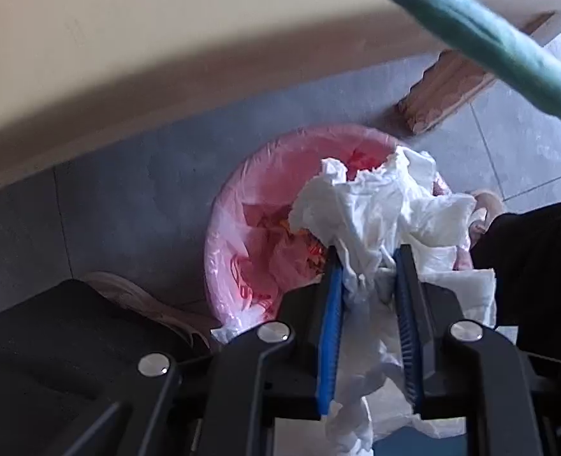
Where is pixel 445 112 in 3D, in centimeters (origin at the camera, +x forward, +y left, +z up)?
(55.2, -25.5, 17.8)

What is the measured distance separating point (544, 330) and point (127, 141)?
2.209 feet

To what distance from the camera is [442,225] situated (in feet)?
0.38

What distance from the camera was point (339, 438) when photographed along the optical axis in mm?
104

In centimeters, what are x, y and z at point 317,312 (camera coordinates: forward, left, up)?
(9.1, -0.8, -2.0)

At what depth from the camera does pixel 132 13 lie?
0.18m

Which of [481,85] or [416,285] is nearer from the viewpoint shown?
[416,285]

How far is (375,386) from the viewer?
0.11 metres

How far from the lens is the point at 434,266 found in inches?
4.63

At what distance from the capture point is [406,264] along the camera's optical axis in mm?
102

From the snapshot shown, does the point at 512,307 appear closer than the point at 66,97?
No

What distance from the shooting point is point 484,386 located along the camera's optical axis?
6.0 cm

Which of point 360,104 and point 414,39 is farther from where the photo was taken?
point 360,104

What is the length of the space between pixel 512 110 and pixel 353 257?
75.6cm

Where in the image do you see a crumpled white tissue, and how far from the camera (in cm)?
(377,209), 10.7 cm

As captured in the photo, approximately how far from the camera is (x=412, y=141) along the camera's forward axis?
2.156 ft

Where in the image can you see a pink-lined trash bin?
(256, 212)

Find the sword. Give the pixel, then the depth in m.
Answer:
(505, 59), 0.065 m

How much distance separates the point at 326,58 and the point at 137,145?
0.51 metres

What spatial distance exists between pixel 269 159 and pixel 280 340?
1.020 feet
